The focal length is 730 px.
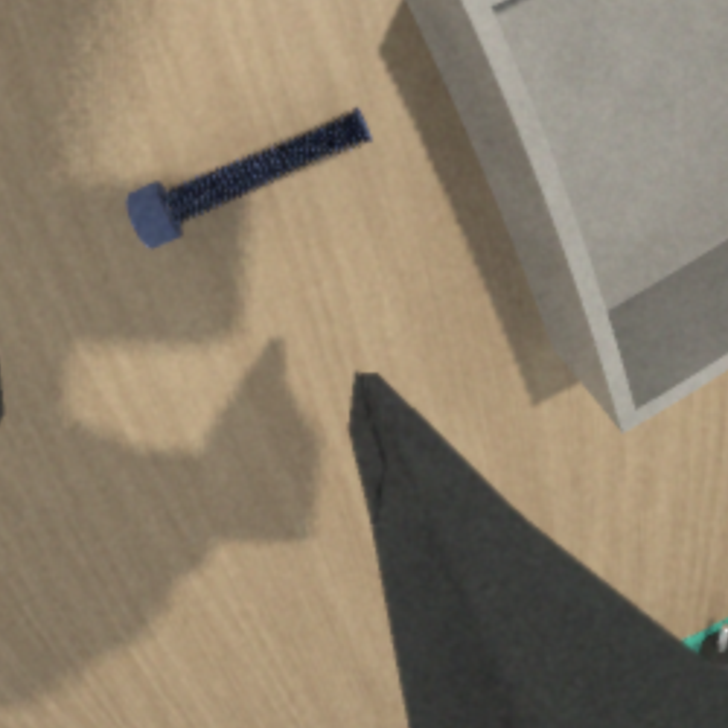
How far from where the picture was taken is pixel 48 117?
0.544 ft

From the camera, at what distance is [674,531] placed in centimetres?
27.6

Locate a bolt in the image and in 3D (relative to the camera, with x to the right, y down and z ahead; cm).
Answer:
(231, 182), at (-3.2, -4.4, 17.1)

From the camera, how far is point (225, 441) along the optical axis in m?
0.22

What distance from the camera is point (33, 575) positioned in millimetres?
236

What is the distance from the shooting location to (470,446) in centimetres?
23.5

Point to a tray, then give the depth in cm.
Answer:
(685, 112), 19.1 cm

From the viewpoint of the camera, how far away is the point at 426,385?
22.1 cm

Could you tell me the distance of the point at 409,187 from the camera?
19.1 centimetres
